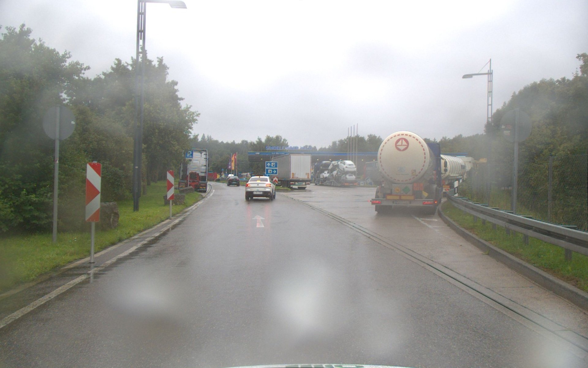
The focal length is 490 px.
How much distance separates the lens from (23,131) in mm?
11320

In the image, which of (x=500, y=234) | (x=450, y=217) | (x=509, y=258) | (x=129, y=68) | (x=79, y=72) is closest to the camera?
(x=509, y=258)

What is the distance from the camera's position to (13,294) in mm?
6540

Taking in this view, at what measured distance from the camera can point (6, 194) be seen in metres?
11.7

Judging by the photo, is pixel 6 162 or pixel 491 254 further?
pixel 6 162

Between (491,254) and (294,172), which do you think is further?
(294,172)

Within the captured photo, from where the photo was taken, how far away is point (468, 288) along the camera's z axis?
272 inches

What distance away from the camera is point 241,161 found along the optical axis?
59514 mm

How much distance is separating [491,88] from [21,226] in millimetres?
30638

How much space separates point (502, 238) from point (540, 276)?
350 cm

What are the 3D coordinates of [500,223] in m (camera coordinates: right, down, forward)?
(4.99, 0.99, 12.24)

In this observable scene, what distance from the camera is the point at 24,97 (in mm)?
11085

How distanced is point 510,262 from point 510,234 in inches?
90.4

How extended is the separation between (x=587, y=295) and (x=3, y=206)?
1093 cm

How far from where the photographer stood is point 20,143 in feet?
37.2

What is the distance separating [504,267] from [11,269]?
25.9ft

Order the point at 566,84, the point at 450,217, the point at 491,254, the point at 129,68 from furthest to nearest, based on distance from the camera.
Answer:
the point at 129,68, the point at 566,84, the point at 450,217, the point at 491,254

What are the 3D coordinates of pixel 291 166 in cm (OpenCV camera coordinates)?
(-88, -163, 5705)

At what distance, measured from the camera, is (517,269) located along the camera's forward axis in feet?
27.0

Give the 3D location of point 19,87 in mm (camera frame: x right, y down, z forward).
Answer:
(-6188, -1978, 10967)

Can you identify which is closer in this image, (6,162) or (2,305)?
(2,305)

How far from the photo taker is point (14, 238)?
11.4 metres

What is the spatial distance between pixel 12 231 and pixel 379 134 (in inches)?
523
